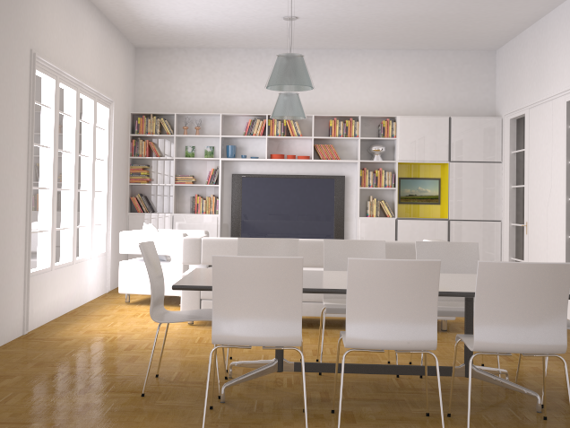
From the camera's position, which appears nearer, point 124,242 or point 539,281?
point 539,281

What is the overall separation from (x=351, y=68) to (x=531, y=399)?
24.6 ft

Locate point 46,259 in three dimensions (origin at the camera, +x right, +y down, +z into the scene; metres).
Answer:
(-2.34, 0.45, 7.72)

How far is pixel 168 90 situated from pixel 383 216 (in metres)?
3.70

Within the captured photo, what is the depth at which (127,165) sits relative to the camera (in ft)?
37.4

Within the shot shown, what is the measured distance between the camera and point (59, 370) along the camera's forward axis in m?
5.57

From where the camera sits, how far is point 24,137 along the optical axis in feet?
22.4

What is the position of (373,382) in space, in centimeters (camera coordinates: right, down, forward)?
(59, 114, 546)

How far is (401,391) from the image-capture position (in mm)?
5230

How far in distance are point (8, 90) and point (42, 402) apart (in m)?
2.84

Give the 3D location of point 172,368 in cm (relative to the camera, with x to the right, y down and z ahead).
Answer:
(-81, 111, 574)

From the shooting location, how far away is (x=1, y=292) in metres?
6.37

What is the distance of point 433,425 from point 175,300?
5.62 meters

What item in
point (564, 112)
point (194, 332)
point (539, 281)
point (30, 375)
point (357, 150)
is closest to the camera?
point (539, 281)

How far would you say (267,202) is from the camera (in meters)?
11.7

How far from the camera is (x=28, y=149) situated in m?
6.91

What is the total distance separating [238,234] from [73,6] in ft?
14.8

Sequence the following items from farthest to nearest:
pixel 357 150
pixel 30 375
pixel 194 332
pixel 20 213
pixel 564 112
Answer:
pixel 357 150, pixel 564 112, pixel 194 332, pixel 20 213, pixel 30 375

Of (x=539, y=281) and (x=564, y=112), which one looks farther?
(x=564, y=112)

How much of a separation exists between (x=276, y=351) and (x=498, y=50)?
7977 millimetres

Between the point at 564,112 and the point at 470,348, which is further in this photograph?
the point at 564,112

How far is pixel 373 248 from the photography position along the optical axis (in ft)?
20.2

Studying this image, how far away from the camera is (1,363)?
5718mm
